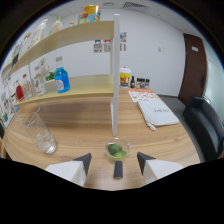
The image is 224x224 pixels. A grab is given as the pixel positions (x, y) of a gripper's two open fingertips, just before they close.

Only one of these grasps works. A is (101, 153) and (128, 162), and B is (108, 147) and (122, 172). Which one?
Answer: A

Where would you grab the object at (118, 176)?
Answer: [[100, 155], [130, 162]]

